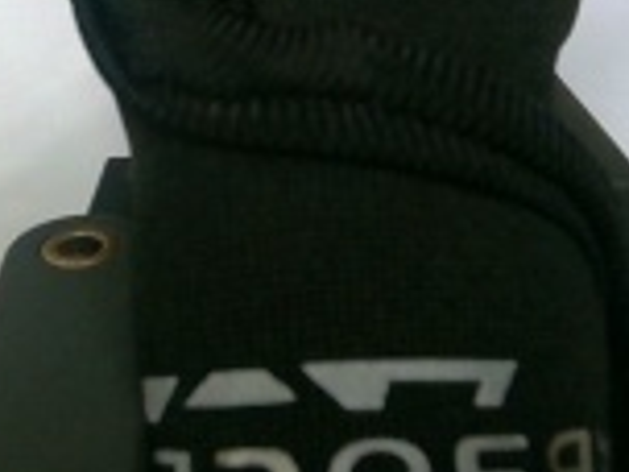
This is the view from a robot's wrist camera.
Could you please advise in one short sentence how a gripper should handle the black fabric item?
Grip it gently but firmly by a thick part of the fabric, since it looks soft and may bend.

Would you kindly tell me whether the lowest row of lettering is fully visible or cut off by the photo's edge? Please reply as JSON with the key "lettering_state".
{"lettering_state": "cut off"}

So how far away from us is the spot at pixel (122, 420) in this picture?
6.3 cm

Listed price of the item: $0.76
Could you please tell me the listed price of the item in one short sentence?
The listed price of the item is $0.76.

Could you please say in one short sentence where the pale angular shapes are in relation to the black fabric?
The pale angular shapes are on the black fabric, towards its lower part.

